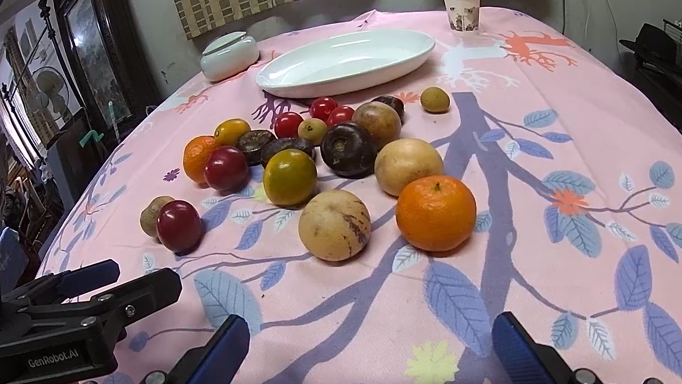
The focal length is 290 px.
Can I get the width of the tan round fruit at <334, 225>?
40 mm.
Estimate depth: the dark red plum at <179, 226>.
182 mm.
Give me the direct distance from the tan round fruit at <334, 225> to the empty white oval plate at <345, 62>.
346 mm.
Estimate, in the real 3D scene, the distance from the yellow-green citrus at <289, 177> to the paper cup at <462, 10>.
454 mm.
